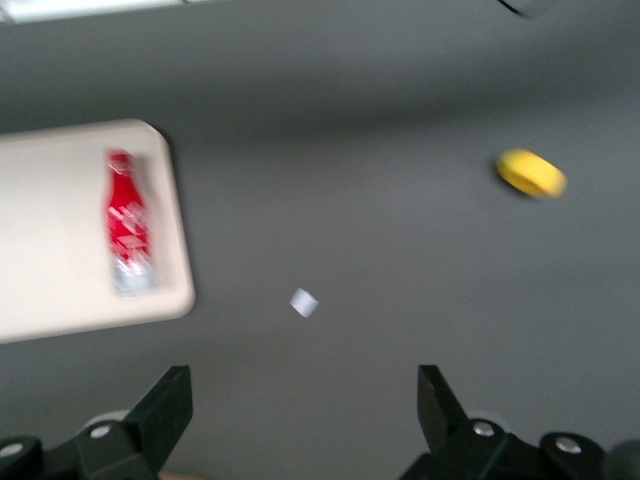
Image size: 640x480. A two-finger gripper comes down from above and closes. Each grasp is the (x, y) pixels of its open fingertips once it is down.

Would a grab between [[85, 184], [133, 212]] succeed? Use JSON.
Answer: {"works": false, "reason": "finger_hits_object"}

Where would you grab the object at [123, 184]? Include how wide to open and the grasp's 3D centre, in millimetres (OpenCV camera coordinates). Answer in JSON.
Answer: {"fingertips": [[99, 218], [154, 215]], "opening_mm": 74, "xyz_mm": [-272, -33, 529]}

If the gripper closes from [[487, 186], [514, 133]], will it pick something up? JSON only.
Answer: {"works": false, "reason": "slips"}

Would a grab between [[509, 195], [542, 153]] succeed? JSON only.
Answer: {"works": true}

